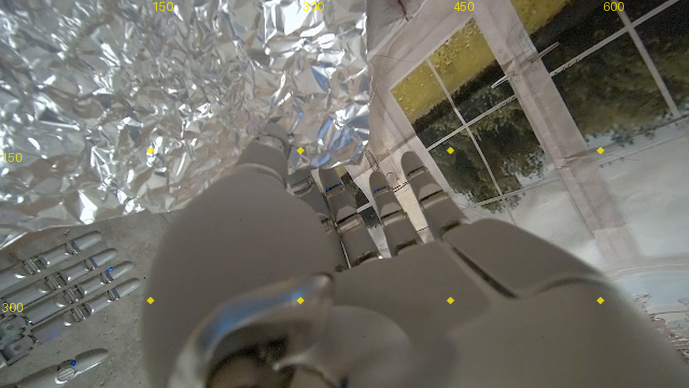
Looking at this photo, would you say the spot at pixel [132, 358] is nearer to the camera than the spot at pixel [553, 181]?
nope
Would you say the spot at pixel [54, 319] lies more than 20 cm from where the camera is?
yep
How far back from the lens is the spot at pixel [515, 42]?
34.1 cm
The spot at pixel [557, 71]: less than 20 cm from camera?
nope
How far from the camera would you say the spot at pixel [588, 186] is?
33.7 cm
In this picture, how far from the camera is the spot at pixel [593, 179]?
33.2 cm
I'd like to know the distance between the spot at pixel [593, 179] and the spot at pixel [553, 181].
4.1 cm
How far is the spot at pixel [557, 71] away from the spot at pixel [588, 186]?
15.4 cm
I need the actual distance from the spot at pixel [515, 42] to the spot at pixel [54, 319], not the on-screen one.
65.1 cm
